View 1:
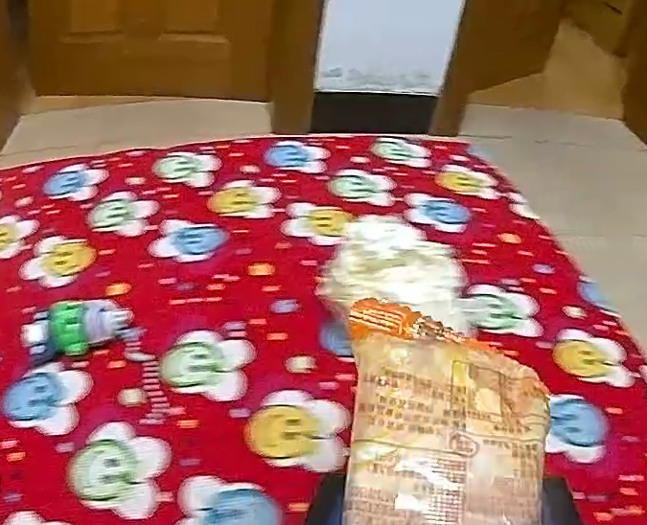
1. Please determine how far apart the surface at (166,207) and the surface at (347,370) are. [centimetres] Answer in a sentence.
The 3D distance between the surface at (166,207) and the surface at (347,370) comes to 15.2 cm.
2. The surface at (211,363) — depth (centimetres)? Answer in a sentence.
From the viewpoint of this photo, the surface at (211,363) is 24.5 cm away.
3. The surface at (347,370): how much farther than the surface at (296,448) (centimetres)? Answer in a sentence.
The surface at (347,370) is more remote from the camera than the surface at (296,448) by 3.3 cm.
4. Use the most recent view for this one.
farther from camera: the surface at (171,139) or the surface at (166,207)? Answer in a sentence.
Of the surface at (171,139) and the surface at (166,207), the more remote from the camera is the surface at (171,139).
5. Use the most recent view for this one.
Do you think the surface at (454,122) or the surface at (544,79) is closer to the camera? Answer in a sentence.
From the camera's viewpoint, the closer of the surface at (454,122) and the surface at (544,79) is the surface at (454,122).
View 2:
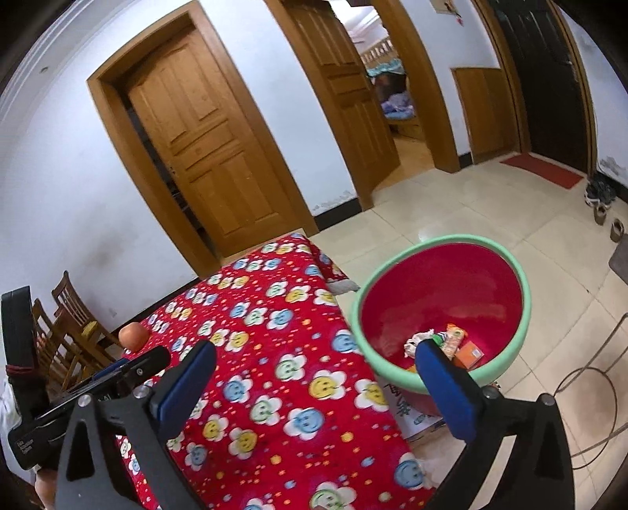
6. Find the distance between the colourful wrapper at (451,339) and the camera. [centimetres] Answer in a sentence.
From the lens, the colourful wrapper at (451,339) is about 40.8 cm away.
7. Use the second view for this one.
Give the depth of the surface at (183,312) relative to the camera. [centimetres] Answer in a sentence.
The depth of the surface at (183,312) is 46.7 cm.
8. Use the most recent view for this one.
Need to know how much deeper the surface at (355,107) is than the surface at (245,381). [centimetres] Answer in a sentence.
The additional distance from the camera to the surface at (355,107), beyond the surface at (245,381), is 135.9 cm.
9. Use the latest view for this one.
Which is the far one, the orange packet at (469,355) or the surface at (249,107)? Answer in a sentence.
Of the orange packet at (469,355) and the surface at (249,107), the one farther from the camera is the surface at (249,107).
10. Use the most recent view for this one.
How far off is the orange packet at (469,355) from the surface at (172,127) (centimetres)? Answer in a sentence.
The direct distance between the surface at (172,127) and the orange packet at (469,355) works out to 211.2 cm.
